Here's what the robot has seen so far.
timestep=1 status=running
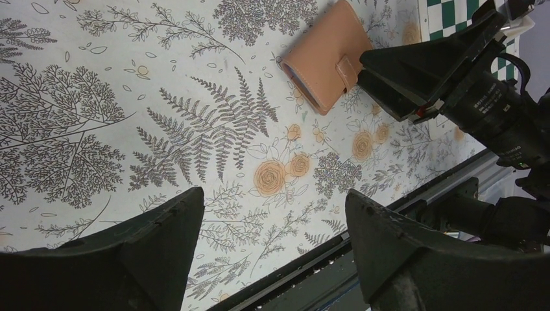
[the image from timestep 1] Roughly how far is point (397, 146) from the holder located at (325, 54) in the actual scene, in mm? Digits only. 201
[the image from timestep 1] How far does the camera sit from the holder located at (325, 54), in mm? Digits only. 292
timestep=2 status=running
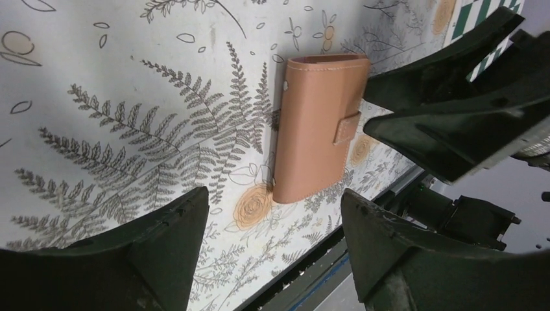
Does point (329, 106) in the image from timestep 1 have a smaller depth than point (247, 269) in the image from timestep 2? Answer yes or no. No.
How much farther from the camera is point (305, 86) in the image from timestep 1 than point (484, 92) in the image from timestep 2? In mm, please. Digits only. 88
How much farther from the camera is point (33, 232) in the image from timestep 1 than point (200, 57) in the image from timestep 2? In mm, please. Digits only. 69
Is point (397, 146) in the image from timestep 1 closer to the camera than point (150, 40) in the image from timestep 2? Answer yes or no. No.
